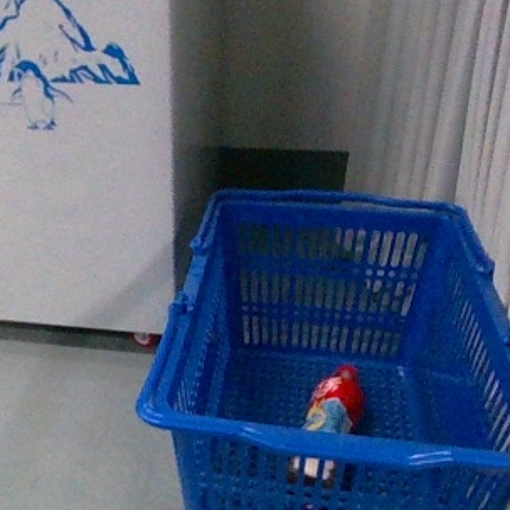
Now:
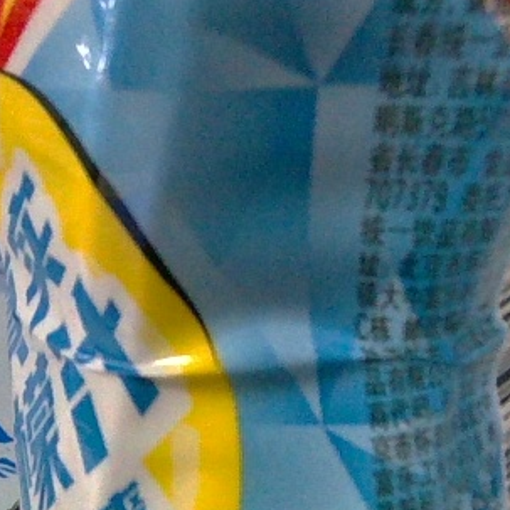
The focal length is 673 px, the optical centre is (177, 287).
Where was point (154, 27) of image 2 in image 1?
out of view
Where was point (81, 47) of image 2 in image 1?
out of view
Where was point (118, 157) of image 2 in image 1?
out of view
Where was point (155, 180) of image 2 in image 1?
out of view
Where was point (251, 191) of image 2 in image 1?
out of view
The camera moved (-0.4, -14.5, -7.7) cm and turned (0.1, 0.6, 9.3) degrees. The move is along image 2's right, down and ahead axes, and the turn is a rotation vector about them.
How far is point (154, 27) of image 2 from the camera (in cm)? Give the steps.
Match in image 1: out of view, so can't triangulate
Depth ≈ 5.2 cm
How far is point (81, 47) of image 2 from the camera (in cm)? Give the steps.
Match in image 1: out of view, so can't triangulate
Depth ≈ 5.5 cm
